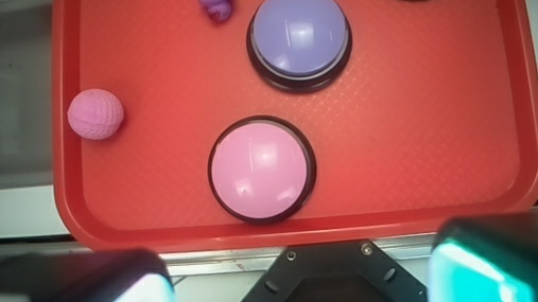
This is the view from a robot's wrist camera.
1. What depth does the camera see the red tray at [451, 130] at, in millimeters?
297
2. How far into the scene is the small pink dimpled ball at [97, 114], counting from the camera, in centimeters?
26.6
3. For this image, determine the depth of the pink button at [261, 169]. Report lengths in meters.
0.259
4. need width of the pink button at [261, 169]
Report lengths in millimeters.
81
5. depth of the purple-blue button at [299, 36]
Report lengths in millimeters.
270
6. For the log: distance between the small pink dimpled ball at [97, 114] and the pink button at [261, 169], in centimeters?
13.6
